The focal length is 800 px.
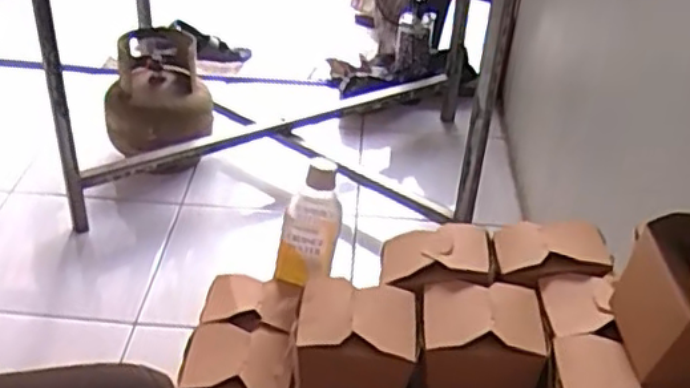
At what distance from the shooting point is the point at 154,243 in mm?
1948

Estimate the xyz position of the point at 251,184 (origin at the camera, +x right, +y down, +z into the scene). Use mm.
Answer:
(-244, -26, 2081)

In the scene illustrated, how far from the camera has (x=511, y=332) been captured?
64.8 cm

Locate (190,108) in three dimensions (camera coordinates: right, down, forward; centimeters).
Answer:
(-36.3, -20.1, 187.4)

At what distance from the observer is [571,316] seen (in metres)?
0.675

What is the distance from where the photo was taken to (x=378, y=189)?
1.788 m

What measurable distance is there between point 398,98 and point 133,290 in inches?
35.12

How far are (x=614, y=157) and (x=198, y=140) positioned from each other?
926mm

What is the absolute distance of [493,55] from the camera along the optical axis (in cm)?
149.5

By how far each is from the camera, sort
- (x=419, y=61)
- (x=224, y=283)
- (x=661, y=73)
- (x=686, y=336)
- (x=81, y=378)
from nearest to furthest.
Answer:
(x=686, y=336) → (x=81, y=378) → (x=224, y=283) → (x=661, y=73) → (x=419, y=61)

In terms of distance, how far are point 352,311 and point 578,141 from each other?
3.992 ft

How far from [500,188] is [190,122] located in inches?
28.33

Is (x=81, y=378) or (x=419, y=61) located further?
(x=419, y=61)

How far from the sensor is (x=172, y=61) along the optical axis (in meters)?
2.039

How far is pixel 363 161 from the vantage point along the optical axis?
2.270 metres

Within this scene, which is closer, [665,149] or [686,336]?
[686,336]

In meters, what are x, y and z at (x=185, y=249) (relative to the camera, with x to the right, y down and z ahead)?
(-0.412, 0.142, 2.038)

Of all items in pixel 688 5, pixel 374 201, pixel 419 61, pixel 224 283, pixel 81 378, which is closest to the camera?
pixel 81 378

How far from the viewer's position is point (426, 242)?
74.4 cm

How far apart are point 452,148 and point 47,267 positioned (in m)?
1.074

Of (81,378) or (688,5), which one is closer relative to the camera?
(81,378)

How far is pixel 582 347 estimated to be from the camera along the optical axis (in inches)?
25.37

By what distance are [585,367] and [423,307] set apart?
14.1 cm
